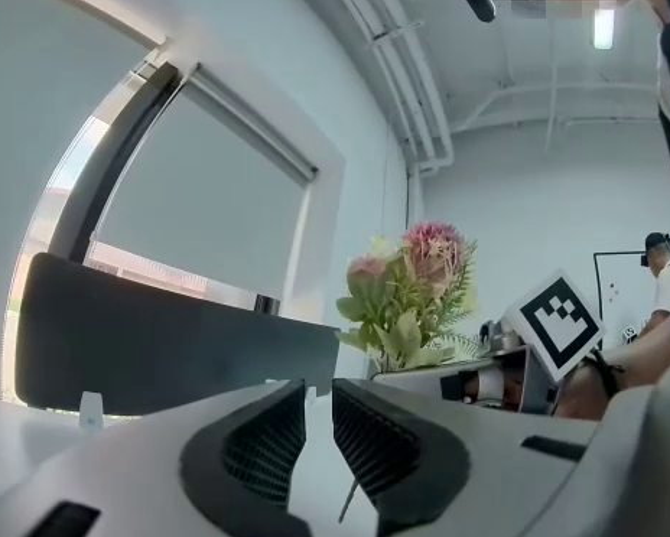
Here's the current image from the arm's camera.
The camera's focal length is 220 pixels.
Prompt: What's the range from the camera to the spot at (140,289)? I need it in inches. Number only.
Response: 10.7

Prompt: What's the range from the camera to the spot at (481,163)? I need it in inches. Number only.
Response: 77.4

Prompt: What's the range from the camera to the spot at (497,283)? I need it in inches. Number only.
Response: 64.2

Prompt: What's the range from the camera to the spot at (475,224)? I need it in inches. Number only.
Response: 72.8

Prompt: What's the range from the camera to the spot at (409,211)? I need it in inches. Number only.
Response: 74.7

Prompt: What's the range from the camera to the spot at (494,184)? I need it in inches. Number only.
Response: 72.9

